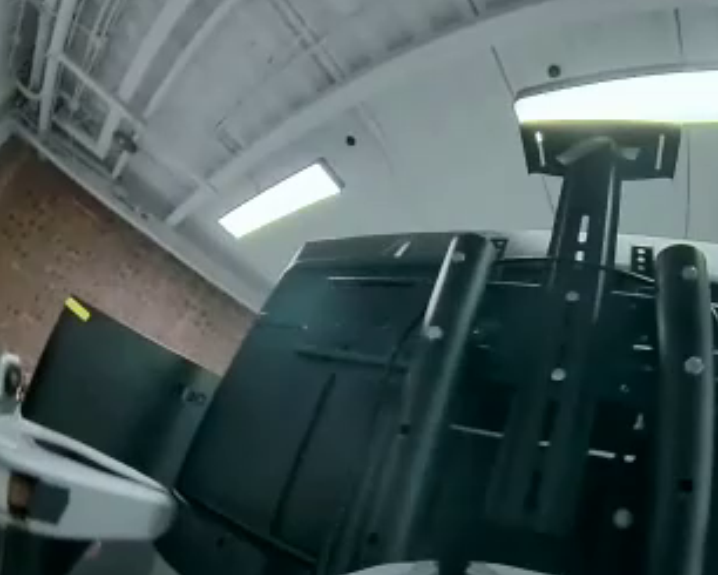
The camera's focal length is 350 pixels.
The spot at 700,195 vs the spot at 496,198: is the first one farther from the camera? Return a boolean.
false
How far back from the lens is the spot at 235,390?
roughly 614 millimetres
How far off is the spot at 346,477 from the spot at 235,390?
roughly 305 millimetres
The spot at 148,545 — depth?
roughly 517 millimetres
how far is it the spot at 496,198 to the spot at 700,195
roughly 1049 millimetres
Depth-wise, the spot at 705,386 or the spot at 346,477: which comes first?
the spot at 705,386
